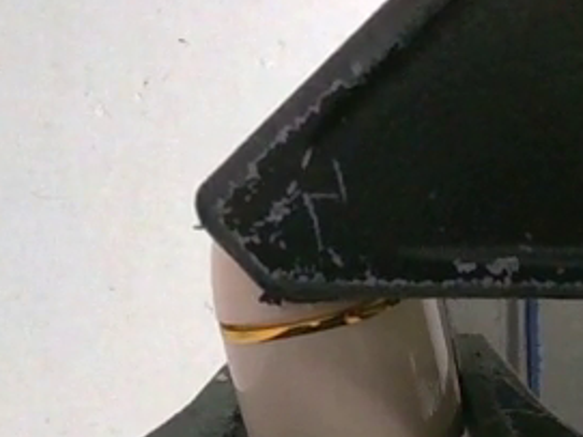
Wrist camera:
the depth at the beige charging case seen at (343, 414) (cm)?
9.6
nearer the camera? the surface at (377, 229) or the surface at (214, 162)
surface at (377, 229)
Where along the depth axis is the surface at (269, 302), counting from the camera (cm)?
9.1
